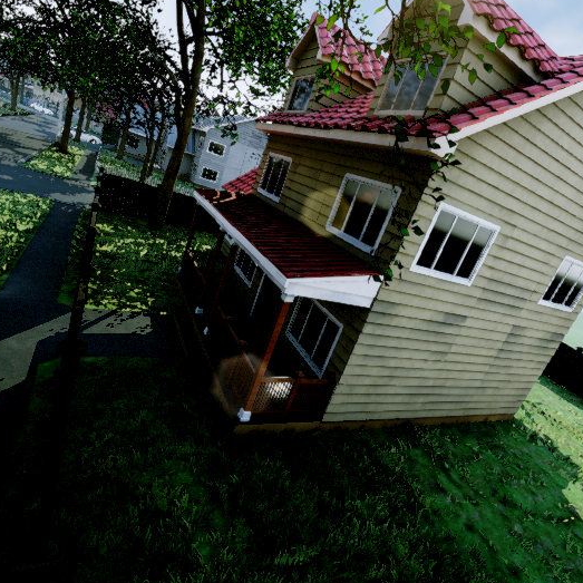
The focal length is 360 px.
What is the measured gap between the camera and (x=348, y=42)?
34.7 feet

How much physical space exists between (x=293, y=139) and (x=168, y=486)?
9.62 metres

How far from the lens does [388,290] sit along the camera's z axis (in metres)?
7.01

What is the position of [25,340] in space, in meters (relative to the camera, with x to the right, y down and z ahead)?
(-5.75, 1.05, 7.71)

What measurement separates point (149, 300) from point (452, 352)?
883 centimetres

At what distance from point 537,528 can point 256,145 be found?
4250cm

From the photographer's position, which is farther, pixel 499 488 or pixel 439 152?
pixel 499 488

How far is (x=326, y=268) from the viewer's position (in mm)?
6616

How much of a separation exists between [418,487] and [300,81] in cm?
1154

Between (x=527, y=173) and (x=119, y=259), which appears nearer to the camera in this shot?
(x=527, y=173)

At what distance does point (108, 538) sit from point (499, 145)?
878 centimetres

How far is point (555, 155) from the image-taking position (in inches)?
289

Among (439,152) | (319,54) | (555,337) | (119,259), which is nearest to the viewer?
(439,152)

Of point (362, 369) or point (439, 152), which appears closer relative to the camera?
point (439, 152)

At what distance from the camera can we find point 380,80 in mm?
7752

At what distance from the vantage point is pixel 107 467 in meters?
5.58

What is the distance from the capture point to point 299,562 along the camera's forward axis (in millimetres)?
5103

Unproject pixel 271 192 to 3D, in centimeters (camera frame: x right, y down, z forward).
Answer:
(-67, -333, 1191)

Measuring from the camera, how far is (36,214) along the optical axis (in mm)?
14959

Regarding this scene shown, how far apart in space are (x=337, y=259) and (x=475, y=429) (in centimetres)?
728

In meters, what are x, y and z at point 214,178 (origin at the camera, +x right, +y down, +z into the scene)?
(-9.09, -13.37, 42.08)

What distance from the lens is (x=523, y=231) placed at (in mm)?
7994

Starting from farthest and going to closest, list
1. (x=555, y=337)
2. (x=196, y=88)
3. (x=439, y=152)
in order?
1. (x=196, y=88)
2. (x=555, y=337)
3. (x=439, y=152)
